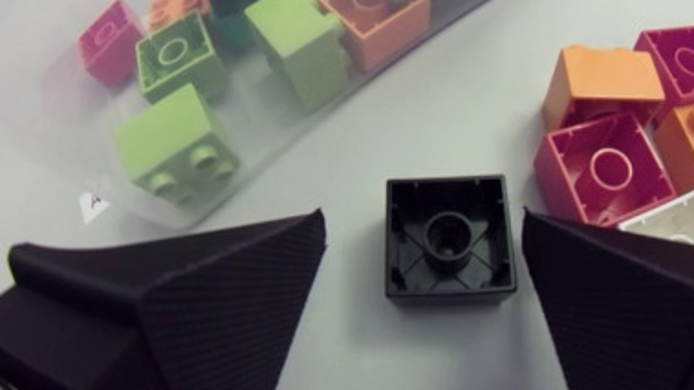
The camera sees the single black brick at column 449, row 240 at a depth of 108 millimeters.
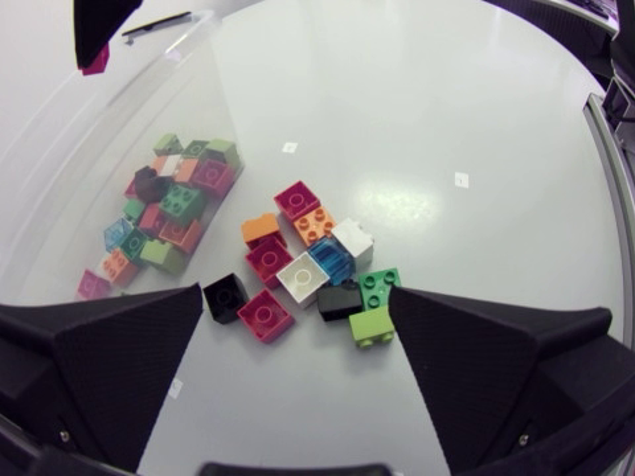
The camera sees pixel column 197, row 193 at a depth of 262 millimeters.
